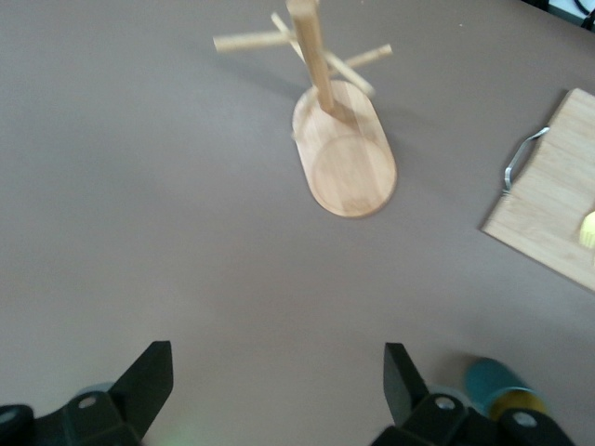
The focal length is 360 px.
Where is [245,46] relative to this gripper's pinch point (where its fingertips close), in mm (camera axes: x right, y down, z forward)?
(-42, -235, 179)

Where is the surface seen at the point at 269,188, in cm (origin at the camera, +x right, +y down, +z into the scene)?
(-5.2, -6.4, 59.9)

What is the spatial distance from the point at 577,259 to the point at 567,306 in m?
0.07

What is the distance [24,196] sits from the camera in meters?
0.66

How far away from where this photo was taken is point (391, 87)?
567 mm

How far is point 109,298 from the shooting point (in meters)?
0.65

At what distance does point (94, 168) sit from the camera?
64.0 centimetres

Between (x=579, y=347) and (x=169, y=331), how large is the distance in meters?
0.66

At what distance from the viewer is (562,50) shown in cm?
53.2

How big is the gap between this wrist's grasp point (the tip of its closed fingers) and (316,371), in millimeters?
471

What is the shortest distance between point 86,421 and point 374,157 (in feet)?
1.71

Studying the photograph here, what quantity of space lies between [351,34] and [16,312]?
2.563 ft

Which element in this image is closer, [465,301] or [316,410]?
[465,301]

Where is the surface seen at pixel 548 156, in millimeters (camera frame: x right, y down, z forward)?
(364, -103, 523)

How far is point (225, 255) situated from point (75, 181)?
1.015ft

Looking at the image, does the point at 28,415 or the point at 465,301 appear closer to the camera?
the point at 28,415

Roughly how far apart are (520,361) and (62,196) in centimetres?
82.5

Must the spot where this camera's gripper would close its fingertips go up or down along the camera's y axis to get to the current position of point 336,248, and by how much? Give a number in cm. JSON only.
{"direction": "up", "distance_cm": 2.7}

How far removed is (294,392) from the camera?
605mm

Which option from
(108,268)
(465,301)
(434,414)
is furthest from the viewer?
(108,268)

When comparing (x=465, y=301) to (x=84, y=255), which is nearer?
(x=465, y=301)

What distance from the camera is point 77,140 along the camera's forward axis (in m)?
0.64

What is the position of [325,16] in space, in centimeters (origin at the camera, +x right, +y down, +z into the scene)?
(4.1, -34.1, 57.8)

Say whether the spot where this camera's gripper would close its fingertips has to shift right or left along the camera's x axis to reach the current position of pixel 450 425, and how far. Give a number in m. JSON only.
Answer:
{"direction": "right", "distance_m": 0.051}

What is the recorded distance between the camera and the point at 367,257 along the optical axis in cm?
58.1

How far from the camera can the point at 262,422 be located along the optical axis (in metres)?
0.61

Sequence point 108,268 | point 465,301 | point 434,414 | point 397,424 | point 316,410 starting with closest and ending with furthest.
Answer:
point 434,414, point 397,424, point 465,301, point 316,410, point 108,268
